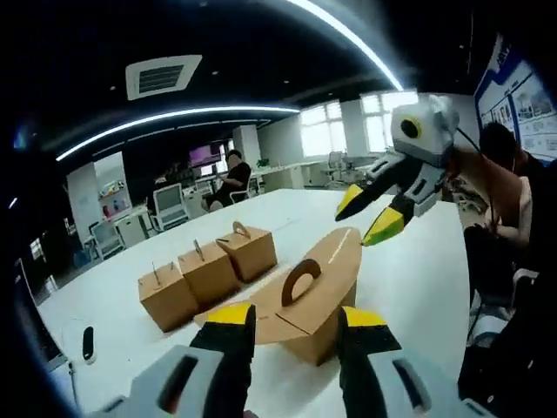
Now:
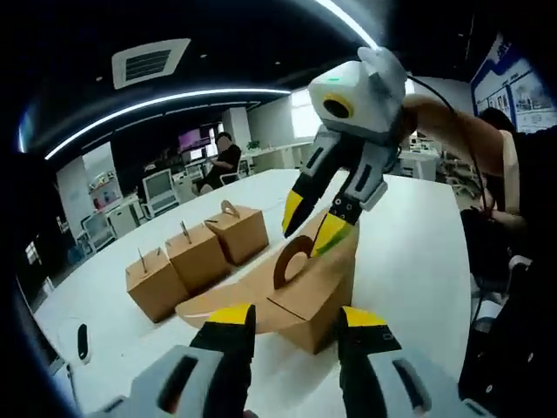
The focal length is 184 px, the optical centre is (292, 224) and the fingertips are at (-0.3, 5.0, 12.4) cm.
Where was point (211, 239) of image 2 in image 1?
[222, 258]
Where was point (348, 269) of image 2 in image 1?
[350, 288]
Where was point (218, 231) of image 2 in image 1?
[229, 250]
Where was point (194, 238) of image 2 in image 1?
[207, 255]
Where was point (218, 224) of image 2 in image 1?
[230, 243]
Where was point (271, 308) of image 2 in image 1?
[278, 323]
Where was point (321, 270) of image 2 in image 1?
[325, 289]
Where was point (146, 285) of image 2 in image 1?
[159, 296]
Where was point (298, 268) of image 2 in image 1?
[305, 287]
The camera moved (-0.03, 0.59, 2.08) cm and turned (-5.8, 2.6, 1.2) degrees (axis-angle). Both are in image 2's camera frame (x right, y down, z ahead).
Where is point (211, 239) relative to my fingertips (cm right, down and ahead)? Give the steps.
Same point in image 1: (222, 258)
Lens distortion: small
Corrected for the turn = (222, 258) rotated by (5.8, -2.6, -1.2) degrees = (214, 241)
Parallax in x = 214 − 211 = 3 px, too small to triangulate
Estimated depth ≈ 29.8 cm
Right of the camera ≈ -14.1 cm
Down from the camera ≈ 2.8 cm
Offset = (right, down, depth) − fingertips = (-14.1, 2.8, 29.8) − (-0.3, 5.0, 12.4) = (-13.8, -2.2, 17.4) cm
Between the fingers? no
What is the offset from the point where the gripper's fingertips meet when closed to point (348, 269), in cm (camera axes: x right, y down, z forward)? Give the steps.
Same point in image 1: (350, 288)
Lens distortion: small
Corrected for the turn = (350, 288) rotated by (5.8, -2.6, -1.2) degrees = (341, 266)
Parallax in x = 341 − 348 = -7 px, too small to triangulate
Estimated depth ≈ 18.9 cm
Right of the camera ≈ 6.1 cm
Down from the camera ≈ 4.9 cm
Offset = (right, down, depth) − fingertips = (6.1, 4.9, 18.9) − (-0.3, 5.0, 12.4) = (6.4, -0.1, 6.5) cm
Between the fingers? no
